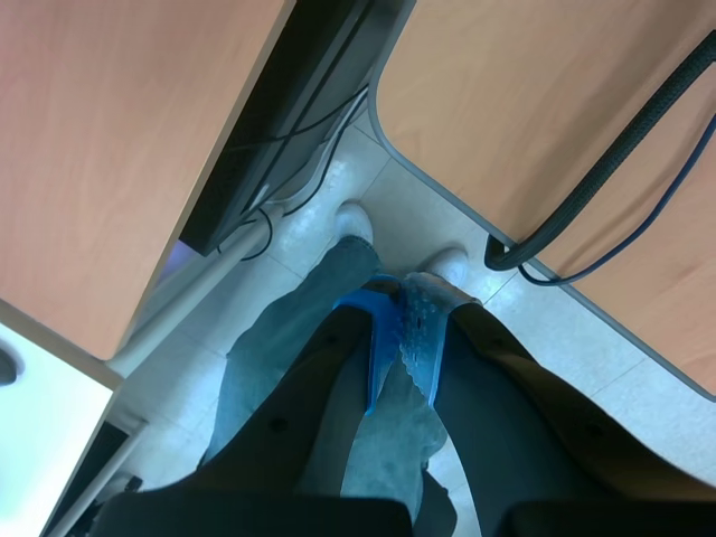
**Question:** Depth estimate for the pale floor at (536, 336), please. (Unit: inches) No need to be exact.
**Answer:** 47 inches.

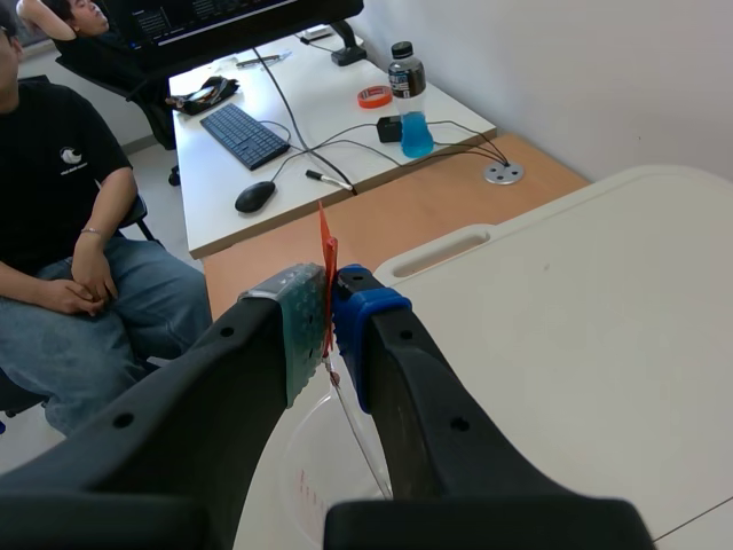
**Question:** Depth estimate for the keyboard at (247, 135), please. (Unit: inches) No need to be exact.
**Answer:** 46 inches.

